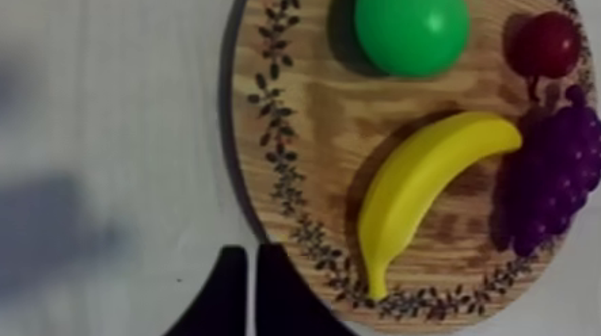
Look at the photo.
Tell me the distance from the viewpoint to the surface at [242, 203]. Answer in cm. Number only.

30.9

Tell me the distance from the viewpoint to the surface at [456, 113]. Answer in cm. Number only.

36.7

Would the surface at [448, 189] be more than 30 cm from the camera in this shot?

Yes.

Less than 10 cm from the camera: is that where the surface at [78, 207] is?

No.

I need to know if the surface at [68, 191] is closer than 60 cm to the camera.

Yes.

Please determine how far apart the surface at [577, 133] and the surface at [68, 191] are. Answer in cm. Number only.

34.3

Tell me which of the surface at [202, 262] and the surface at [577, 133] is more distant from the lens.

surface at [577, 133]

